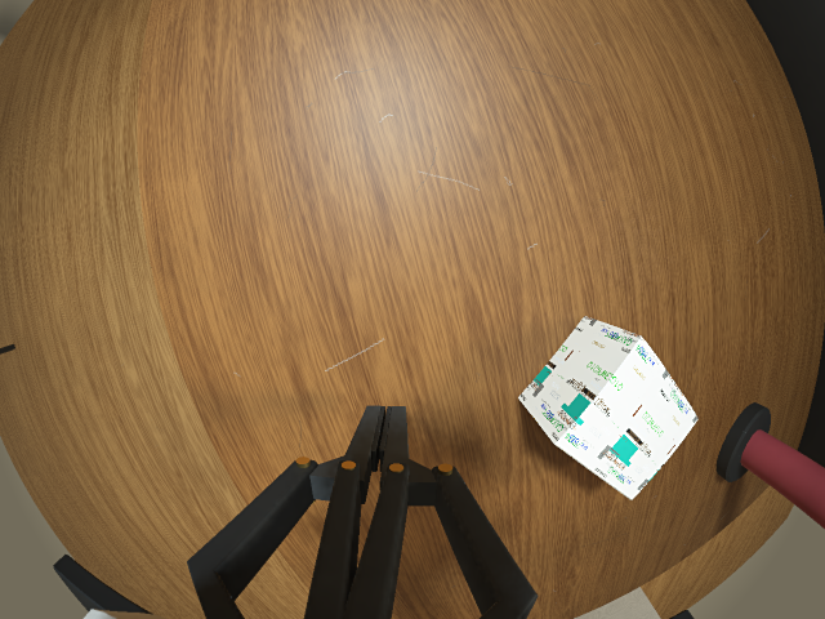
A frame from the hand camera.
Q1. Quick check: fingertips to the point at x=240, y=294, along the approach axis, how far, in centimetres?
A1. Approximately 2.5 cm.

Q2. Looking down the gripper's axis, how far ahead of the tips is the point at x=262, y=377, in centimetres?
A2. 2.7 cm along the approach axis.

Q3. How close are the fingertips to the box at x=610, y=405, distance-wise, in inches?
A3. 4.1 in, roughly.

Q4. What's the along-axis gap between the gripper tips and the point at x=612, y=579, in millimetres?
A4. 45 mm or so.

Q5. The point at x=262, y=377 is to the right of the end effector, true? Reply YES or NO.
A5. NO

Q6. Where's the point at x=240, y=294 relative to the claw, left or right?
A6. Left, as far as I can tell.

